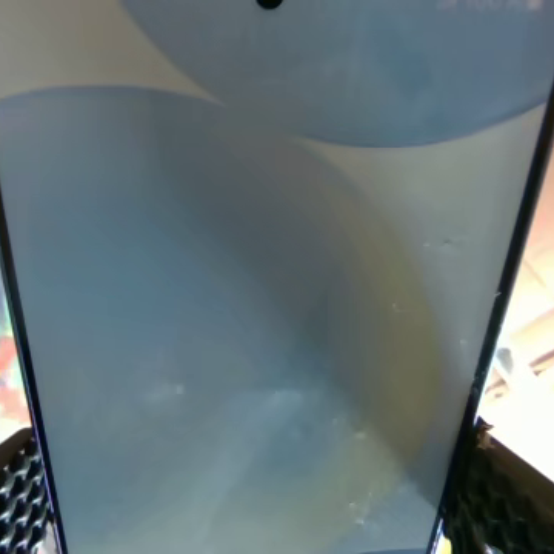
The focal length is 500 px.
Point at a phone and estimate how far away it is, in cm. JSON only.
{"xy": [265, 159], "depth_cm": 6.2}
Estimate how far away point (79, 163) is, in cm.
6.3
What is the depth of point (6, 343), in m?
1.158
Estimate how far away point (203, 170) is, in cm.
6.3
